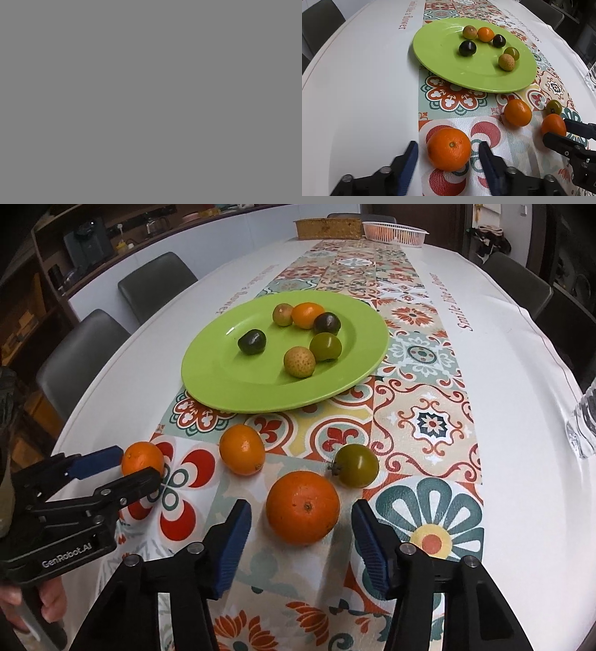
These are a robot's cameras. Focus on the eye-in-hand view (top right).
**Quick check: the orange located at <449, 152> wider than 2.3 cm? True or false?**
True

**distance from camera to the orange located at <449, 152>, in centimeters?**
10.3 cm

